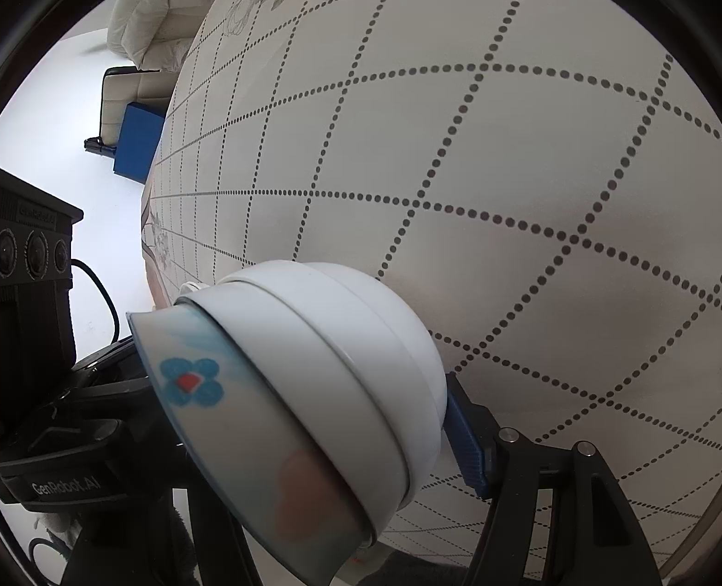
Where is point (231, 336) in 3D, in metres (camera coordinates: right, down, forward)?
(-0.030, 0.010, 0.061)

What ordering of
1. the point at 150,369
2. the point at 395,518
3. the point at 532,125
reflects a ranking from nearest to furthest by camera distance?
1. the point at 150,369
2. the point at 532,125
3. the point at 395,518

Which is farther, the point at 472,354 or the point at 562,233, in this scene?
the point at 472,354

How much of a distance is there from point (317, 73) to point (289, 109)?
29mm

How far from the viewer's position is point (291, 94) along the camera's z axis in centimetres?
12.7

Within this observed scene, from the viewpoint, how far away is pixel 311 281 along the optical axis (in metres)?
0.08

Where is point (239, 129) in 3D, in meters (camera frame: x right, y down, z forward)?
(-0.088, -0.120, 0.168)

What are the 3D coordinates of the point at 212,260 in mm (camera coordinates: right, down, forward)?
(-158, -36, 272)

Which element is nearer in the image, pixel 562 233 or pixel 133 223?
pixel 562 233

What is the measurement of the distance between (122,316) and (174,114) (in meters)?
0.80

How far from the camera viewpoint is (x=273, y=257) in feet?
0.62

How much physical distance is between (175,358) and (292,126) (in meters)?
0.14

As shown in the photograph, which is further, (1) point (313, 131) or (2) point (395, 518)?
(2) point (395, 518)

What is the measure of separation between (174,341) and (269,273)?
0.122 feet

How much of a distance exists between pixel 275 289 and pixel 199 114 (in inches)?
9.83

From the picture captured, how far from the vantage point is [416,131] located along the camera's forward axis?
0.10 meters

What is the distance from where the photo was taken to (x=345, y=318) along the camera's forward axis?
0.08 meters

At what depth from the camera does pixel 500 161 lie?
0.08 meters

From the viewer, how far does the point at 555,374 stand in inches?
3.63

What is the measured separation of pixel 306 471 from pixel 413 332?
0.178ft

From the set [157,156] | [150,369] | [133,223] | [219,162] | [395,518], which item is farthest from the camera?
[133,223]

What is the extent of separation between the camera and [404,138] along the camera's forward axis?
0.10 m

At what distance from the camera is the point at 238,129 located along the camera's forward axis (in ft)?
0.55
